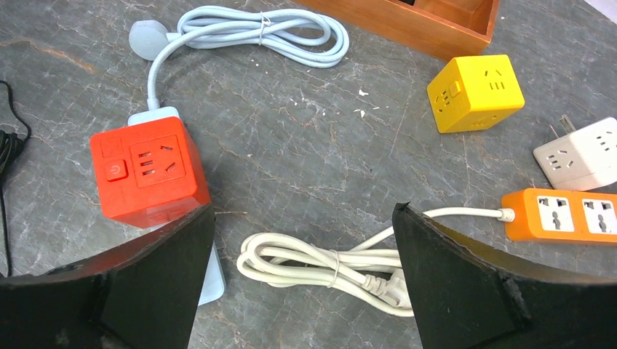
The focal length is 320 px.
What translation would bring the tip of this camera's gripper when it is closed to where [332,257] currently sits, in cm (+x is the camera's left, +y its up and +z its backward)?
(-2.3, -5.2, -11.3)

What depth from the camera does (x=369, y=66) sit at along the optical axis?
14.04 inches

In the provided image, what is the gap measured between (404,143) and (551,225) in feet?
0.515

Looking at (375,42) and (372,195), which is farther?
(375,42)

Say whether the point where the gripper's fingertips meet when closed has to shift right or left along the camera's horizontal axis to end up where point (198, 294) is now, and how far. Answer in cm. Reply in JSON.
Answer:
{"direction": "left", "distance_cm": 4.2}

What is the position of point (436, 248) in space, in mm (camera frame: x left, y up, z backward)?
(-42, -23, -101)

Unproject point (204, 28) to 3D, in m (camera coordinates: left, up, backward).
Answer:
(0.097, 0.139, -0.296)

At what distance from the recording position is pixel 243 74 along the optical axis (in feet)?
1.089

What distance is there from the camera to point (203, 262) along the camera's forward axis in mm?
132

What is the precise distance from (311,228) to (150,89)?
199mm

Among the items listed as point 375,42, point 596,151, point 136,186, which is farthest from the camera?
point 375,42

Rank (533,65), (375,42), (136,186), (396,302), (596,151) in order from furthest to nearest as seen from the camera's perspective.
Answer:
1. (533,65)
2. (375,42)
3. (596,151)
4. (396,302)
5. (136,186)

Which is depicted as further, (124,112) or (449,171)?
(449,171)

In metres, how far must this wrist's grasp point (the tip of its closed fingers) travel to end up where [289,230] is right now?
0.149

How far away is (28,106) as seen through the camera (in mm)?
293

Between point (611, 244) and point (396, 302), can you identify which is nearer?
point (396, 302)

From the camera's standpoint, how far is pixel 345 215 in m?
0.304

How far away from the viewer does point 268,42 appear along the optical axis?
0.327 m

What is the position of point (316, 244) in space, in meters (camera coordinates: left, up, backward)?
(-0.009, -0.064, -0.293)

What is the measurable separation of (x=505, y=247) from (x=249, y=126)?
28.7cm

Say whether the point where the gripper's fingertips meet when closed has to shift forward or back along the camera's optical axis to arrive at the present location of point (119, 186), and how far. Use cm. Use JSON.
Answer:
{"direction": "forward", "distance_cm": 4.9}

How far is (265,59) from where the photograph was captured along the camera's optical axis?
34.1cm

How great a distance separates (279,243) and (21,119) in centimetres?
26.6

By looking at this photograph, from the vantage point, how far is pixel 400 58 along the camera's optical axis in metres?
0.365

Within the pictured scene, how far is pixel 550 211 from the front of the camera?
30.0cm

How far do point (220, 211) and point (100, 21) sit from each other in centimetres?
24.2

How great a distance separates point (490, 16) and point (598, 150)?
0.173m
